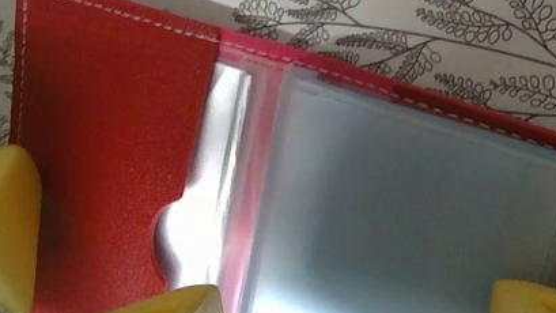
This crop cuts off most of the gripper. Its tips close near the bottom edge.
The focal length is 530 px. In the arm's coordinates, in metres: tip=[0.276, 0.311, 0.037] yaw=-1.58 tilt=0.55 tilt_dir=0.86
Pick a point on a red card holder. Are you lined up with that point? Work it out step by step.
Red card holder: at (112, 71)
Where the gripper would land: (380, 282)
Error right in the image ≈ -0.068 m
Error up in the image ≈ 0.041 m
Image right, in the arm's axes = (cos(yaw), sin(yaw)) = (cos(-1.58), sin(-1.58)) = (-0.009, -1.000)
Image up, in the arm's axes = (-sin(yaw), cos(yaw)) = (1.000, -0.009)
Move = error right × image right + error up × image up = -0.068 × (-0.009, -1.000) + 0.041 × (1.000, -0.009) = (0.042, 0.068) m
Target = tip + move = (0.276, 0.311) + (0.042, 0.068) = (0.318, 0.379) m
Distance to move = √(0.042² + 0.068²) = 0.080 m
Lined up (within 0.02 m)? 0.080 ≥ 0.02, so no
